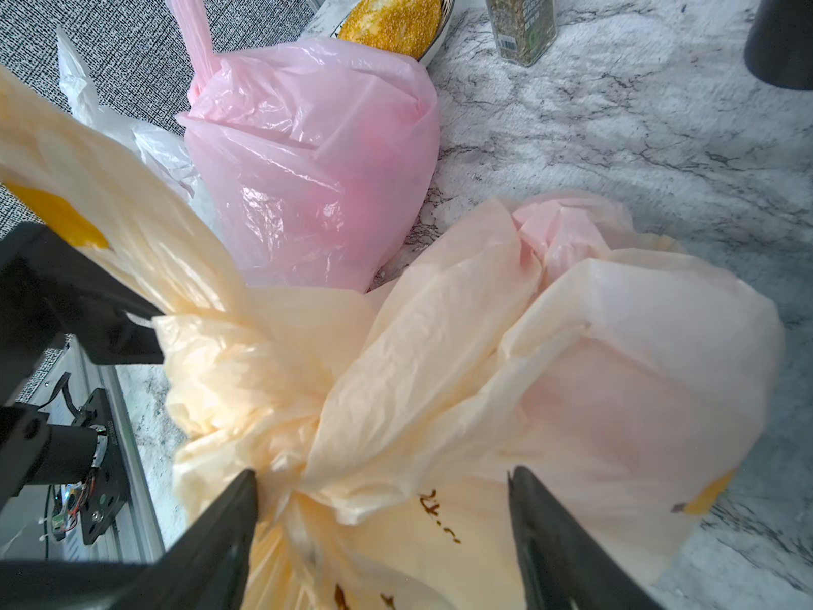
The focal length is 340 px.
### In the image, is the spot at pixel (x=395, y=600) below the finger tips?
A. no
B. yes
B. yes

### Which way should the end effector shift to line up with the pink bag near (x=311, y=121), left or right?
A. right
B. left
B. left

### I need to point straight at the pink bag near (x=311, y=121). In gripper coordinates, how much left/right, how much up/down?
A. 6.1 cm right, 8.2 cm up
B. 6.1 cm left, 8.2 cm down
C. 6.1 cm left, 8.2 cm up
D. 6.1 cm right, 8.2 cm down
C. 6.1 cm left, 8.2 cm up

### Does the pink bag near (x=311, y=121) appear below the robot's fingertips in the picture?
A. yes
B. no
B. no

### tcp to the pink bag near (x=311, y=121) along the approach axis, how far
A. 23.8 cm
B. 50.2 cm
A. 23.8 cm

